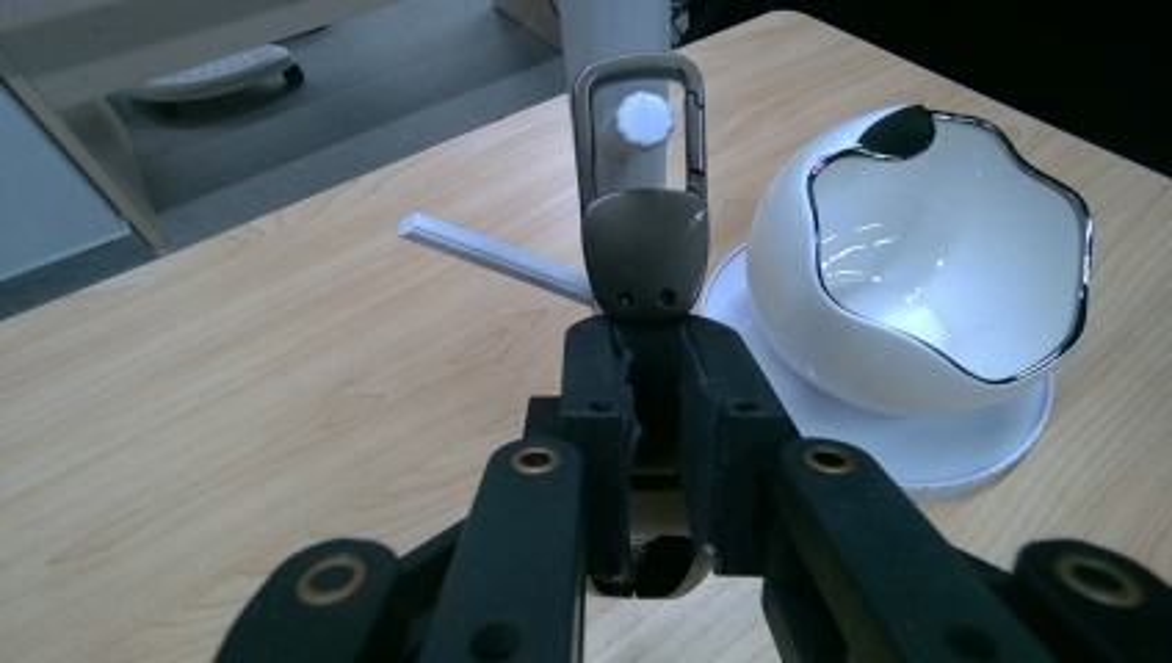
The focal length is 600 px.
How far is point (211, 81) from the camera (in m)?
1.52
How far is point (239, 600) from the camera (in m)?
0.25
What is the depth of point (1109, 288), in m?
0.33
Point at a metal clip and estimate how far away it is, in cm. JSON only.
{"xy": [639, 194], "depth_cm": 11.0}
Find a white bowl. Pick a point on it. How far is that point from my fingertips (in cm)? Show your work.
Where the fingertips would meet: pixel (640, 366), depth ≈ 11.2 cm
White bowl: pixel (938, 261), depth ≈ 29.4 cm
Ahead = object depth − fingertip depth = 29.4 − 11.2 = 18.2 cm
Right of the fingertips ≈ 16.5 cm
Down from the fingertips ≈ -4.1 cm
Distance = √(ahead² + right² + down²) = √(18.2² + 16.5² + (-4.1)²) = 24.9 cm
